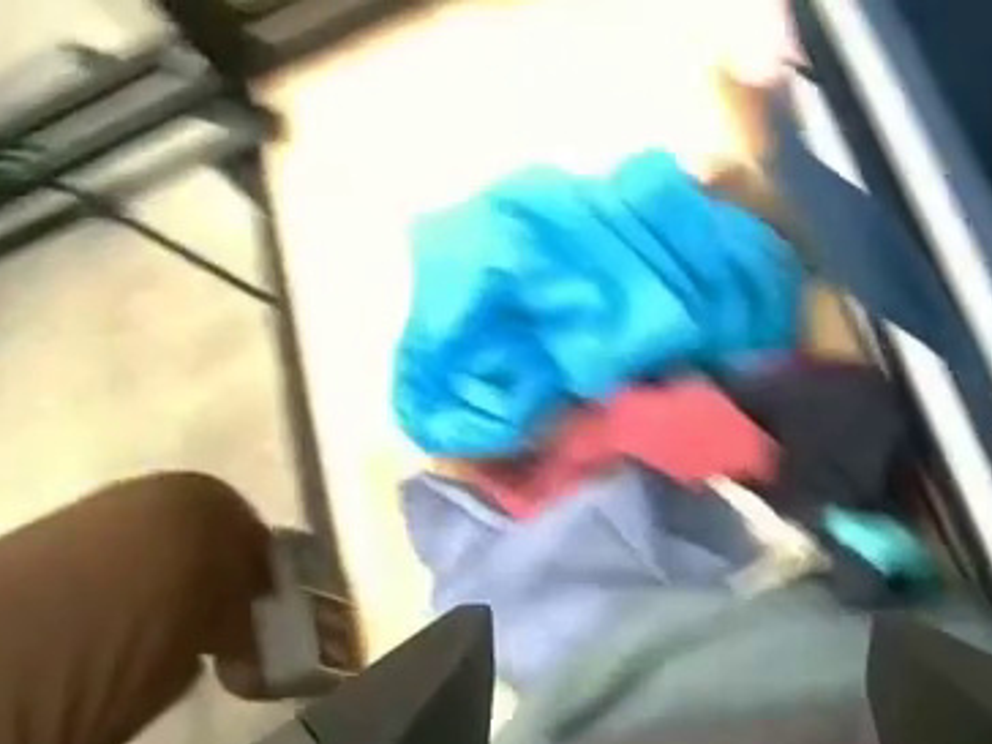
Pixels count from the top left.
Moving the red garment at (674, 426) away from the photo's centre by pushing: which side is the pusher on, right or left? left
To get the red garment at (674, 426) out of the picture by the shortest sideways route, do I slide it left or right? right
